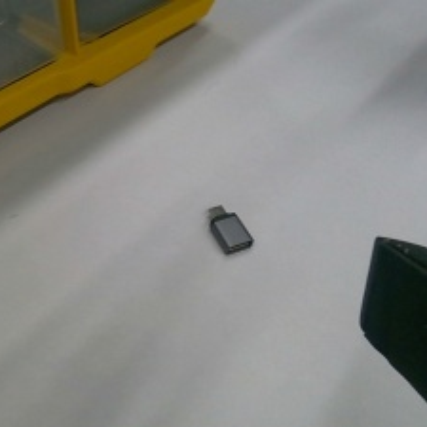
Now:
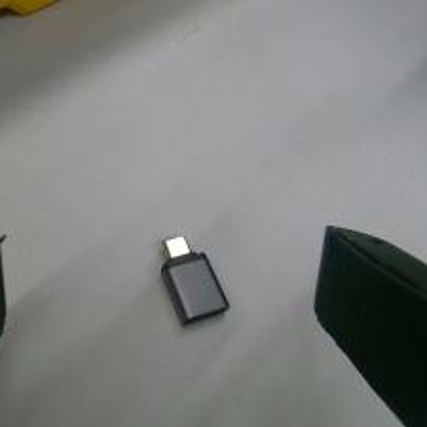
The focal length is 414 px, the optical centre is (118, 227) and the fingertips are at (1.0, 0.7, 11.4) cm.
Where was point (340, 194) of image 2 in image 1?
[324, 176]
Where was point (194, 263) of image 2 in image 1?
[229, 218]
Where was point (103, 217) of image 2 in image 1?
[169, 198]
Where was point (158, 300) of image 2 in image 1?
[209, 242]
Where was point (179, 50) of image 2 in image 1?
[204, 97]
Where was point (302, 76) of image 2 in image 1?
[292, 105]
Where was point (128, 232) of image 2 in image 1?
[185, 206]
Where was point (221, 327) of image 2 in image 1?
[250, 254]
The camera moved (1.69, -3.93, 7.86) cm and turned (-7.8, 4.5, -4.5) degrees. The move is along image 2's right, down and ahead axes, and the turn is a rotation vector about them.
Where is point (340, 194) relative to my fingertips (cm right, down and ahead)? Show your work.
Match in image 1: (324, 176)
Lens distortion: small
Without the rotation = (324, 176) rotated by (7.8, -4.5, 4.5) degrees = (295, 135)
Shift in y = 135 − 194 = -59 px
Pixels from centre = 135 − 227 = -92 px
Depth = (focal length × move down − pixels from centre × move ahead) ÷ shift = (414 × (-3.93) − (-92) × 7.86) ÷ (-59) = (-1627.02 − (-723.12)) ÷ (-59) = -903.9 ÷ (-59) = 15.3 cm
Right of the camera = (x − centre x) × depth ÷ focal length = (340 − 118) × 15.3 ÷ 414 = 8.2 cm
Down from the camera = (y − centre y) × depth ÷ focal length = (194 − 227) × 15.3 ÷ 414 = -1.2 cm
Offset = (right, down, depth) − fingertips = (8.2, -1.2, 15.3) − (1.0, 0.7, 11.4) = (7.2, -1.9, 3.9) cm
If I closed now, would that point be between the fingertips? no
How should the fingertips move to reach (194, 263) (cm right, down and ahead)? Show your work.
Match in image 1: (229, 218)
Lens distortion: small
Without the rotation = (229, 218) rotated by (7.8, -4.5, 4.5) degrees = (198, 169)
Shift in y = 169 − 263 = -94 px
Pixels from centre = 169 − 227 = -58 px
Depth = (focal length × move down − pixels from centre × move ahead) ÷ shift = (414 × (-3.93) − (-58) × 7.86) ÷ (-94) = (-1627.02 − (-455.88)) ÷ (-94) = -1171.14 ÷ (-94) = 12.5 cm
Right of the camera = (x − centre x) × depth ÷ focal length = (194 − 118) × 12.5 ÷ 414 = 2.3 cm
Down from the camera = (y − centre y) × depth ÷ focal length = (263 − 227) × 12.5 ÷ 414 = 1.1 cm
Offset = (right, down, depth) − fingertips = (2.3, 1.1, 12.5) − (1.0, 0.7, 11.4) = (1.3, 0.4, 1.1) cm
If I closed now, would that point be between the fingertips? maybe
